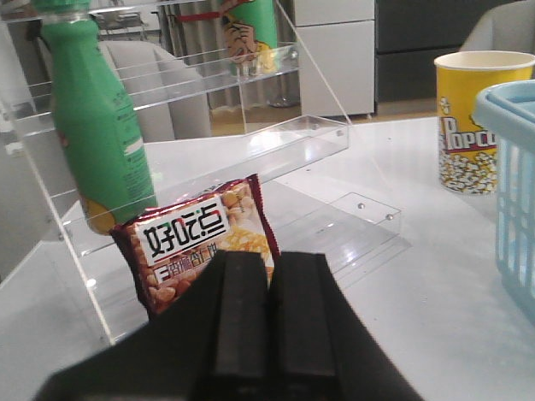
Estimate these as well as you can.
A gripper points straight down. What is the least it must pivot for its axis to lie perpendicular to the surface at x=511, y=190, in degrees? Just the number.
86
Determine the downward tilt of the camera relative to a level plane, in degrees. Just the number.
27
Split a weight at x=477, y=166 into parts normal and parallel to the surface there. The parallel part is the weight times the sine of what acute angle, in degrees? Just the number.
85
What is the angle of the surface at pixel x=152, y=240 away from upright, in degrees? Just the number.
20
